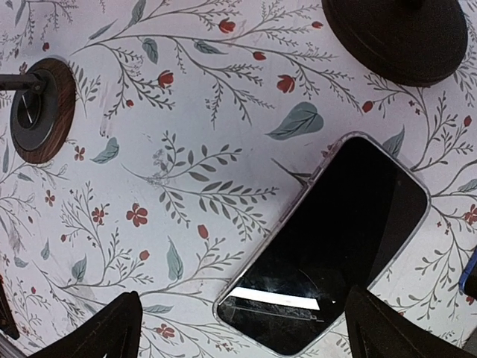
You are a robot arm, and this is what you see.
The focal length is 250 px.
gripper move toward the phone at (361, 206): Right 6.9 centimeters, up 1.5 centimeters and forward 5.1 centimeters
